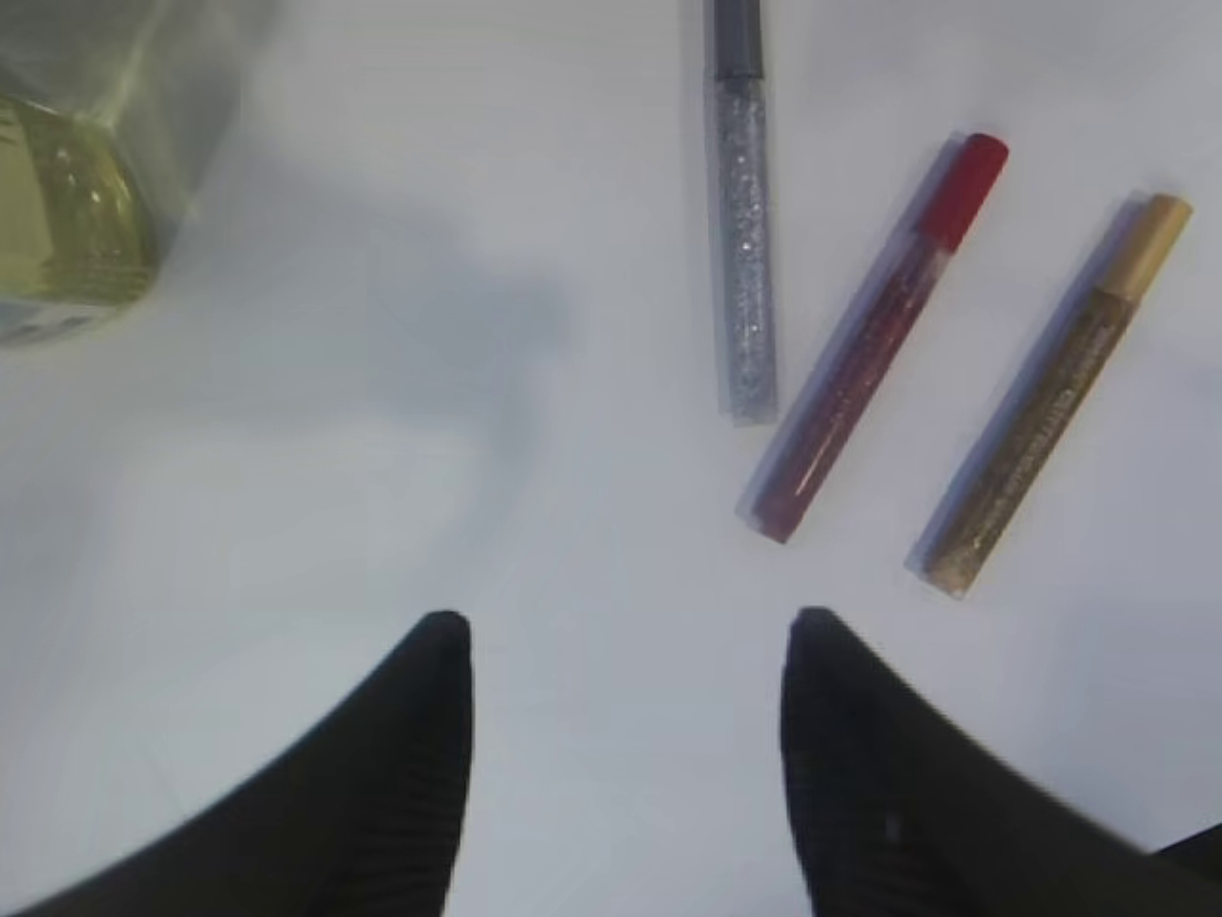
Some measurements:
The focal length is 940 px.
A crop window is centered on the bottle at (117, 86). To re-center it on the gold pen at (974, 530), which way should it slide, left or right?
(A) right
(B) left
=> (A)
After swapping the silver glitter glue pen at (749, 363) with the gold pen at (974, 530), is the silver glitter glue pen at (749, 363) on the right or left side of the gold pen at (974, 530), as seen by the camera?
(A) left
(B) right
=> (B)
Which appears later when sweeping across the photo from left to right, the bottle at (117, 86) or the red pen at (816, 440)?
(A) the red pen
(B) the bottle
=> (A)
